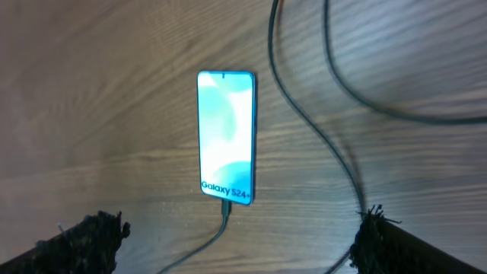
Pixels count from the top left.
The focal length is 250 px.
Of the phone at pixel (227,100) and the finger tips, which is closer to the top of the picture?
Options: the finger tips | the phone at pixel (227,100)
the phone at pixel (227,100)
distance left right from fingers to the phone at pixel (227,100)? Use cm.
left: 1.7 cm
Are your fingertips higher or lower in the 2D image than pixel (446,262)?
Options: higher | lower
higher
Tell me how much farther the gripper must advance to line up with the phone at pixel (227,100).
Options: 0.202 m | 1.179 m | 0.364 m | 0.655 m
0.202 m
